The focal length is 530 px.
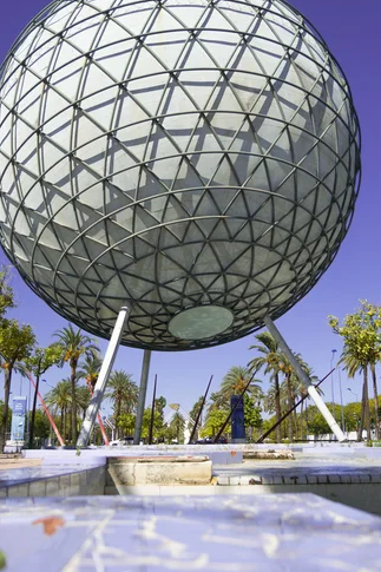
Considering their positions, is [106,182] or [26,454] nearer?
[106,182]

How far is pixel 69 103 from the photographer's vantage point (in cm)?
1846

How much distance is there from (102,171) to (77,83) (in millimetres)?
3195

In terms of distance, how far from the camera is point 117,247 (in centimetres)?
1980

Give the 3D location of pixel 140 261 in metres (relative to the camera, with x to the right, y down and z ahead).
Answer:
(-1.90, -0.95, 20.41)

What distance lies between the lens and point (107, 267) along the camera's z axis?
20.7 m

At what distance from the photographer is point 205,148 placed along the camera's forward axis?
1829 cm

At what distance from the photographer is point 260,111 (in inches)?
731

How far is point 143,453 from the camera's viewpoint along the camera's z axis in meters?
19.1

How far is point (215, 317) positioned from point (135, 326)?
391 cm

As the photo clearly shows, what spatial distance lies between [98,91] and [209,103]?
12.5ft

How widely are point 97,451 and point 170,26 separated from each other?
15.5 meters

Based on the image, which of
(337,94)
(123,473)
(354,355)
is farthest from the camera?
(354,355)

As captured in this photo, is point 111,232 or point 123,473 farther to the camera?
point 111,232

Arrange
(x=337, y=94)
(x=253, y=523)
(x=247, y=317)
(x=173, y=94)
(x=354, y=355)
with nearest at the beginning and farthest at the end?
(x=253, y=523), (x=173, y=94), (x=337, y=94), (x=247, y=317), (x=354, y=355)

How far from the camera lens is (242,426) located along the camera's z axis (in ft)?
112

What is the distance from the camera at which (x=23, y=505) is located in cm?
440

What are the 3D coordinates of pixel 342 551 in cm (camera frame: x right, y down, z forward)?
(79, 137, 275)

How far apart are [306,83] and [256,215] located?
5.12 meters

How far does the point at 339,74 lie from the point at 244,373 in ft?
140

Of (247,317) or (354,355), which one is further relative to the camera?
(354,355)

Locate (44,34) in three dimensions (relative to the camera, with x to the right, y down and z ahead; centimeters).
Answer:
(-557, -956, 2035)

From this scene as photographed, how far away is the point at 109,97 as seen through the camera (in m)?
18.2
